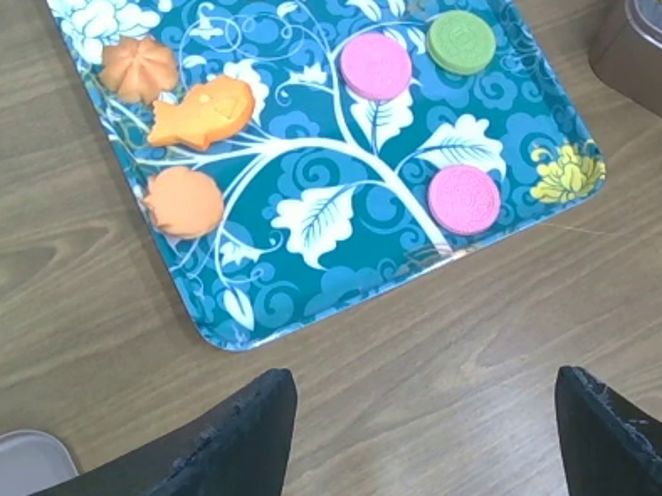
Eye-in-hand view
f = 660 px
To place the tray at (330, 226) at the grey container at (635, 58), the robot would have to move it horizontally to the right in the image.
For the pink cookie at (375, 64) versus the tray at (330, 226) in the camera frame, the vertical direction is up.
If the robot picked up the pink cookie at (375, 64), it would carry it to the grey container at (635, 58) by moving it to the right in the frame.
Sliding the grey container at (635, 58) over to the tray at (330, 226) would move it in the image in this vertical direction: down.
